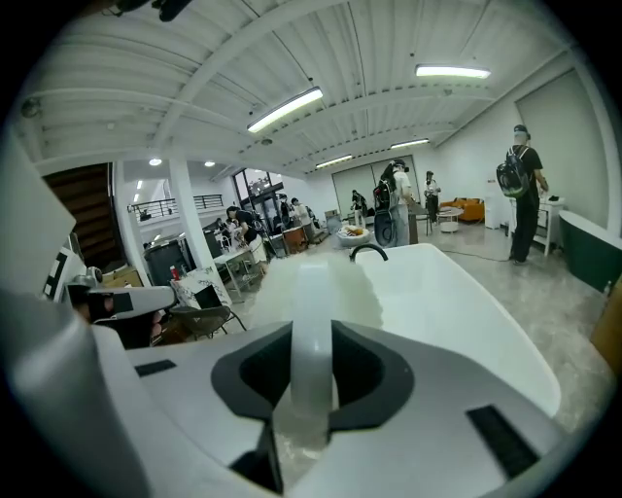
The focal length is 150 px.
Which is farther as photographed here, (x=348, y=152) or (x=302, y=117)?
(x=348, y=152)

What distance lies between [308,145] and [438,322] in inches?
168.30

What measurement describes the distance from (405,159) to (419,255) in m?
4.893

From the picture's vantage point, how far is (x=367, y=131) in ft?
10.047

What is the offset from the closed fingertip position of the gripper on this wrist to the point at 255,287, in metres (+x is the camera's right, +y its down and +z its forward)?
(-1.125, 0.653, 2.521)

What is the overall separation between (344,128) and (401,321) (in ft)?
12.595

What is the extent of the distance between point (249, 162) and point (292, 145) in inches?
44.49

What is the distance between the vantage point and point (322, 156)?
4.160 meters

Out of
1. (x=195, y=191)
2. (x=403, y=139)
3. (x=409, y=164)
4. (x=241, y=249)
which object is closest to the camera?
(x=241, y=249)

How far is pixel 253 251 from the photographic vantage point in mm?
2453

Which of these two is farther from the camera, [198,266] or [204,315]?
[198,266]

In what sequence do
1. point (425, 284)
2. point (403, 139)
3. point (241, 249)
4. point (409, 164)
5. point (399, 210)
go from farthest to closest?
1. point (409, 164)
2. point (403, 139)
3. point (241, 249)
4. point (399, 210)
5. point (425, 284)

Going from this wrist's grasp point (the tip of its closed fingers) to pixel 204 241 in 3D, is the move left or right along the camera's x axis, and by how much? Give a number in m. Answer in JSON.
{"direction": "left", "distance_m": 1.678}

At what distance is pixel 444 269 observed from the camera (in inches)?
32.48

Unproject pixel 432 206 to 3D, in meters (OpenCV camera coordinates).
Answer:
(2.948, -1.087, 3.019)

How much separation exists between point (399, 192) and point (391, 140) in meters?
3.471

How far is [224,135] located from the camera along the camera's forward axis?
1.937 metres

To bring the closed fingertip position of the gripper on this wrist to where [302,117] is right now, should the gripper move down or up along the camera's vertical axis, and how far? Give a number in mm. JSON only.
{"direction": "up", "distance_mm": 2479}

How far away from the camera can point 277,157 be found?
360.1cm

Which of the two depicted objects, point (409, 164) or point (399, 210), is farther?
point (409, 164)

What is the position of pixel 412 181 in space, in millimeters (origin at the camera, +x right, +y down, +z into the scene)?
(3408, -2403, 4314)

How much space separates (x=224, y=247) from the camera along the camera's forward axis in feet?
8.154

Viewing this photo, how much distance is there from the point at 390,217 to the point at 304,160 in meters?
3.770

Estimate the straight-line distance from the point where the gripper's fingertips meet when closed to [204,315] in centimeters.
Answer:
128.2

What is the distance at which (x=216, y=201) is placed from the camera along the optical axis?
771.7 centimetres

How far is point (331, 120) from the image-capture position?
2.391 meters

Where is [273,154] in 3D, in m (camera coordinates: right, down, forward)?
(-1.074, -2.496, 3.354)
